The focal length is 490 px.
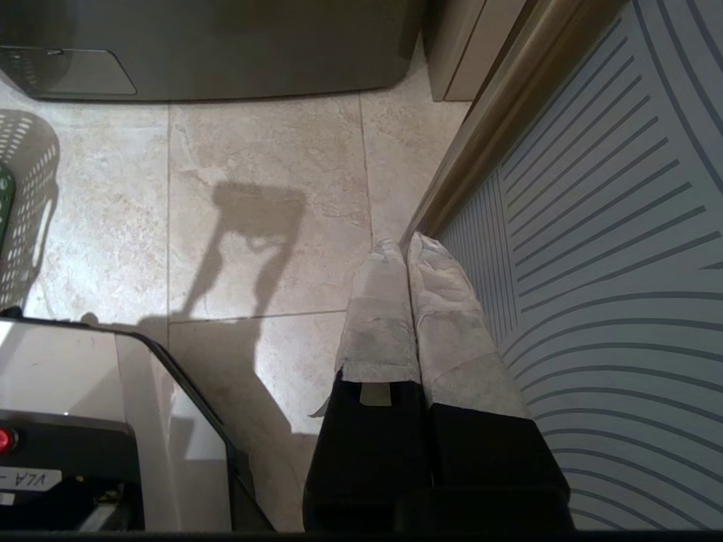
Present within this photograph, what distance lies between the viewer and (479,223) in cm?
40.6

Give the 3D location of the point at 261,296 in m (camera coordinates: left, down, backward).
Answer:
(0.158, 0.041, -0.760)

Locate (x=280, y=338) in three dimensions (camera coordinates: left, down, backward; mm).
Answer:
(126, 104, -749)

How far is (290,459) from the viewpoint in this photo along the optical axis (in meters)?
0.711

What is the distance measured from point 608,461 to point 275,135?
0.716 metres

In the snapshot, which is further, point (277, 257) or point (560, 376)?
point (277, 257)

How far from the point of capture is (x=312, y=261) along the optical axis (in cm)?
77.8

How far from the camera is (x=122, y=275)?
752mm

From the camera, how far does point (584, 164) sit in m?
0.251

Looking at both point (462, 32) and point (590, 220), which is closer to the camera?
point (590, 220)

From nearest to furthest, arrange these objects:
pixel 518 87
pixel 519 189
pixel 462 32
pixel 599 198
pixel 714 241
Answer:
pixel 714 241 < pixel 599 198 < pixel 518 87 < pixel 519 189 < pixel 462 32

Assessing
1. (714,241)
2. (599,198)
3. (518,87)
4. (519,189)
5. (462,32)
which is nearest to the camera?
(714,241)

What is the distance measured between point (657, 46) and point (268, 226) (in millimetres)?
650

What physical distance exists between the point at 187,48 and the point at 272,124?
18.3cm

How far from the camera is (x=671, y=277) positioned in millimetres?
194

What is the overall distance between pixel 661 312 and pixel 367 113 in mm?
713

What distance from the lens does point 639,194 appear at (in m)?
0.210

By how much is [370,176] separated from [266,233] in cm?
19.7

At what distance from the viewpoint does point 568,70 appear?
257 mm

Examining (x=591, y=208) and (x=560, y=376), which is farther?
(x=560, y=376)

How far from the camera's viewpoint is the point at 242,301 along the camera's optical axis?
0.757m

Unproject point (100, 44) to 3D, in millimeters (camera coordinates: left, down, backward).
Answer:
(362, -313, -668)

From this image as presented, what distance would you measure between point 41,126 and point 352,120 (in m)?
0.514
